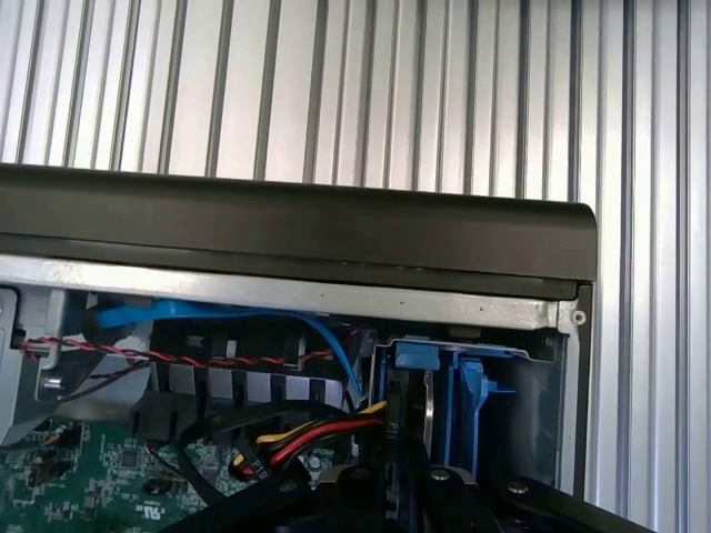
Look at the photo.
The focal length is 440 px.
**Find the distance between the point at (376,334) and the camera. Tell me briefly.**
It's roughly 17.5cm from the lens.

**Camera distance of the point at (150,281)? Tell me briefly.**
It's 16.2cm away.

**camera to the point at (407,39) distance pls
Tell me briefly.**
Approximately 35.0cm.

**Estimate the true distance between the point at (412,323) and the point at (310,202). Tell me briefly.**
About 6.2cm apart.

